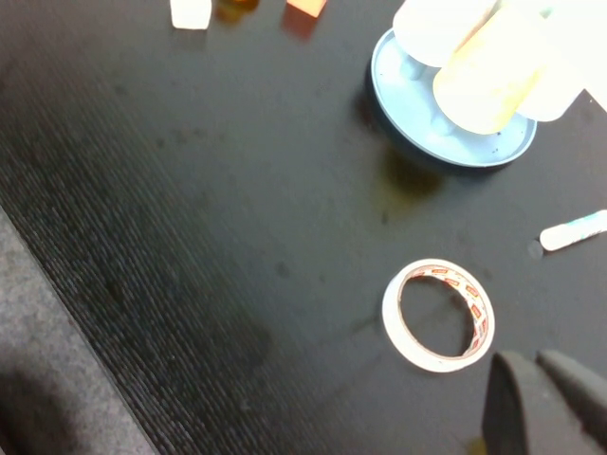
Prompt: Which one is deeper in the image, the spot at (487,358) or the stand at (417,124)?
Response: The stand at (417,124).

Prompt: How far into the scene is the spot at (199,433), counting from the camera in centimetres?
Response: 38.8 cm.

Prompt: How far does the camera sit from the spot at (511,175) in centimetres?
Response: 57.0 cm.

